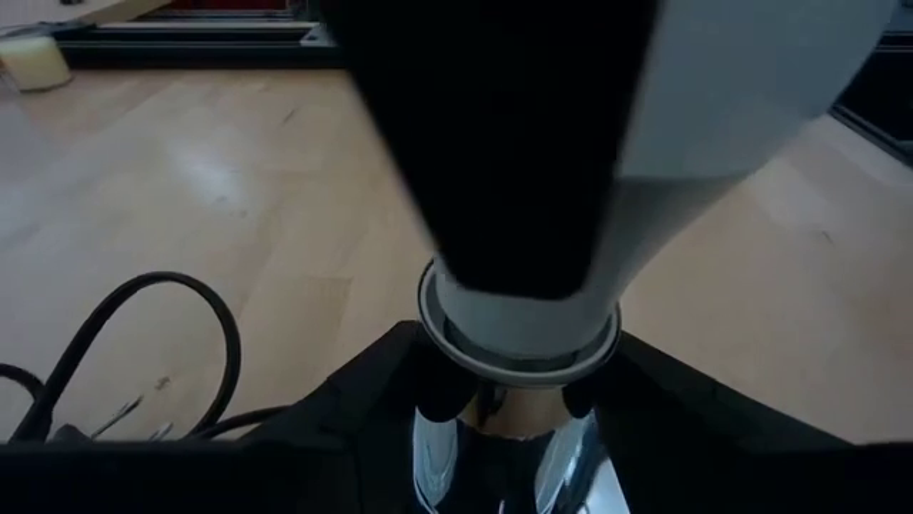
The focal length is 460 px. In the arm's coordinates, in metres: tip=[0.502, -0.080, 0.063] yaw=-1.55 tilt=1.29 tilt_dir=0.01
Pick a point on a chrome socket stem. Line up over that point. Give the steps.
Chrome socket stem: at (432, 454)
Spot straight below the gripper: (488, 465)
Offset right in the picture ≈ -0.015 m
Offset up in the picture ≈ -0.020 m (measured parallel to the ground, though from here the point appears above the landing spot)
Picture right, in the arm's axes = (cos(yaw), sin(yaw)) = (cos(-1.55), sin(-1.55)) = (0.021, -1.000)
Picture up, in the arm's axes = (-sin(yaw), cos(yaw)) = (1.000, 0.021)
Move = offset right · picture right + offset up · picture up = -0.015 · (0.021, -1.000) + (-0.020) · (1.000, 0.021) = (-0.020, 0.015) m
New position = tip + move = (0.502, -0.080) + (-0.020, 0.015) = (0.482, -0.065) m
Length of the move = √((-0.020)² + 0.015²) = 0.025 m
Already lined up (within 0.02 m)? 0.025 ≥ 0.02, so no
